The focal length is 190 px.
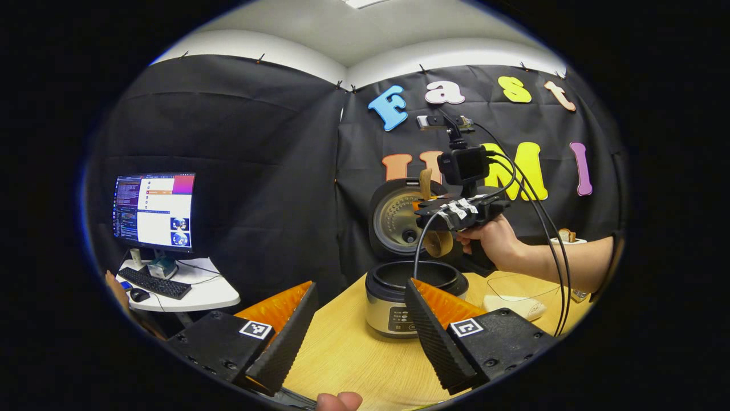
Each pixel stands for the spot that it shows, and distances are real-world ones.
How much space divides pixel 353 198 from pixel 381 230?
19.51 inches

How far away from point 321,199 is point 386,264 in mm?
650

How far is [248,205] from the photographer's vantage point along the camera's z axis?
0.690 m

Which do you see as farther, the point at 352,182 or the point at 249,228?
the point at 352,182

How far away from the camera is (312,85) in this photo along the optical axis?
2.857 feet

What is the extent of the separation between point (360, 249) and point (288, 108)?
38.04 inches

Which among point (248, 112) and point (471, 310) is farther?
point (248, 112)

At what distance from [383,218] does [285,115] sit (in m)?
0.808

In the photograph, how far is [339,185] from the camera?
1000 millimetres

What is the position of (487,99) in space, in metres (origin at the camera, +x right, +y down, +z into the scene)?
(0.628, -0.629, 0.595)

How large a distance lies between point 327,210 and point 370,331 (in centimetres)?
76.6

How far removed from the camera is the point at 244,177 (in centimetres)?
66.3

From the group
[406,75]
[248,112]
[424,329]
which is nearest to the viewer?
[424,329]

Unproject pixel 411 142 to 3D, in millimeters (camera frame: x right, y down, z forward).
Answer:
(243, -382, 858)

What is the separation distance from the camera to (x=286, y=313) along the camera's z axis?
0.089 metres

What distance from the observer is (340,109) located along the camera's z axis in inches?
42.63

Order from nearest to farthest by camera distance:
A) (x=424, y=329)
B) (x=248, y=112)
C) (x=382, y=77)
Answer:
(x=424, y=329)
(x=248, y=112)
(x=382, y=77)

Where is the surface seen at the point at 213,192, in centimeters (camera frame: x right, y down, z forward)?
(-63.1, -7.3, 55.5)

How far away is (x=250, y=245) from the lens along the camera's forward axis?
0.683m

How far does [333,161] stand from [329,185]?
0.562 ft

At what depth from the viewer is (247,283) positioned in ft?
2.112

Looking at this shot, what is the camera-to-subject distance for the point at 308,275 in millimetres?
873

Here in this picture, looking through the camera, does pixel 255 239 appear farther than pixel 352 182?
No
